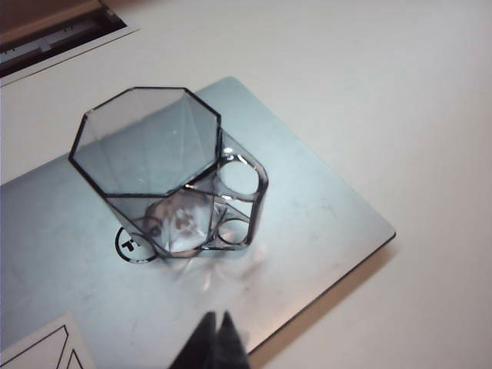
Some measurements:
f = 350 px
[request] What is the lateral distance, with direction, from the gripper tips to the laptop at pixel <307, 224>? No need to be exact.
[reply] 5 cm right.
[request] How far in front of the tool tip does the laptop at pixel <307, 224> sit along the tool axis, ignoring sideways offset? No need to be exact.
[reply] Approx. 16 cm.
